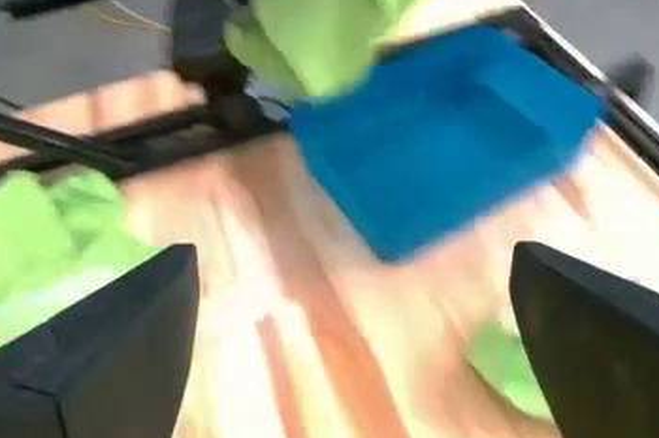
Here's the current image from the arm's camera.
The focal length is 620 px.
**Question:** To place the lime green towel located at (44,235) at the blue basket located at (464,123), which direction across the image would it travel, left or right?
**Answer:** right

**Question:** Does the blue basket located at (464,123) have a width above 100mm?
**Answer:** yes

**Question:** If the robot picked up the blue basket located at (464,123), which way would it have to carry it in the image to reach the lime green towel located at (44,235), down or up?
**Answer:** down

